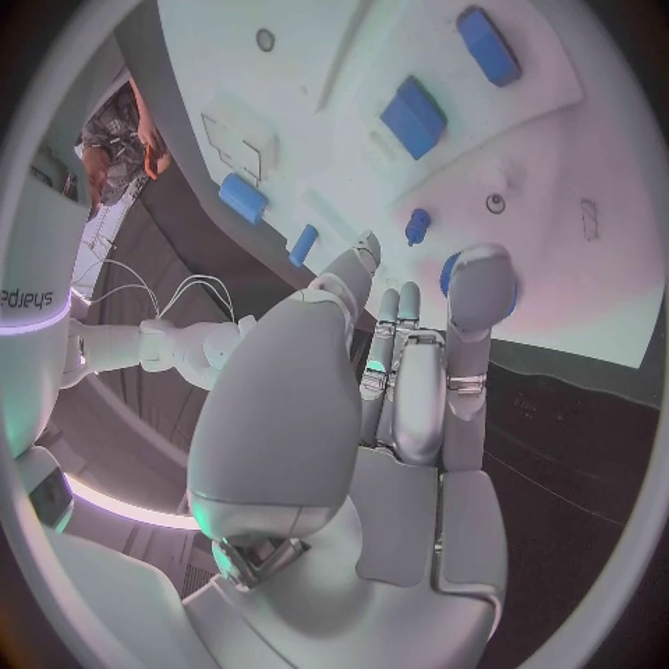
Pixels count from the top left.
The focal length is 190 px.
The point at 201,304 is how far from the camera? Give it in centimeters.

I'd estimate 108.5 centimeters.

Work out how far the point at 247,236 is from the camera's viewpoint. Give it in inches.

Maybe 18.3 inches.

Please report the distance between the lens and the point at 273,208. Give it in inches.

Close to 9.0 inches.

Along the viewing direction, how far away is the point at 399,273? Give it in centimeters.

Maybe 19.6 centimeters.

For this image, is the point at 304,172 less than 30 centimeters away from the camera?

yes

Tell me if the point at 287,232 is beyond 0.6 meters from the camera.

no

